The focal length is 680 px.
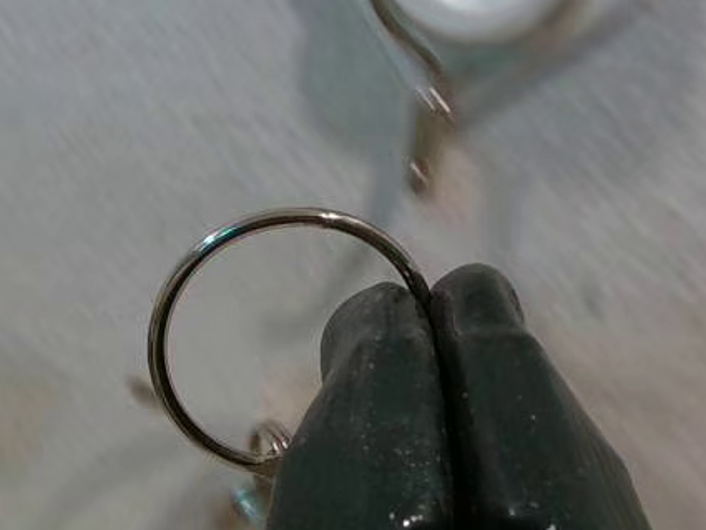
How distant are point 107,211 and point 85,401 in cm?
4.4

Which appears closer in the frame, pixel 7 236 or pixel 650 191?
pixel 650 191

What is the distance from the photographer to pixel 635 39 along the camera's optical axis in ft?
0.301

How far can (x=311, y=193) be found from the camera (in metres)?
0.111

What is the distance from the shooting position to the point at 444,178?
10.4 cm

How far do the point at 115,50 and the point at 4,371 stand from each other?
0.078 m

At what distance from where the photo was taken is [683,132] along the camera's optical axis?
94 millimetres

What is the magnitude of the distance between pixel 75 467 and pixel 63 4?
9.8 cm

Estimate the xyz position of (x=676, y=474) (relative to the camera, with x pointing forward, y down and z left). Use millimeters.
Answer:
(111, 35, -54)

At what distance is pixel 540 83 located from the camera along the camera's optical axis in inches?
3.82

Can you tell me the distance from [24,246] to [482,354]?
10.0 cm

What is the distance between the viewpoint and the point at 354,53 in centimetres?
10.2

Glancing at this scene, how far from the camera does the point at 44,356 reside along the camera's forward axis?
0.145 metres

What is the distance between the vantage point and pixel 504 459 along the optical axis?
0.202 ft

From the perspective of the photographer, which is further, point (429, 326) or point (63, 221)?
point (63, 221)

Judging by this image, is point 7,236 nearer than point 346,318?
No

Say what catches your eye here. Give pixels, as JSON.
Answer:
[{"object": "key ring", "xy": [269, 334]}]

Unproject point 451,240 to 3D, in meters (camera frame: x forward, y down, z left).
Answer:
(0.105, -0.004, -0.015)
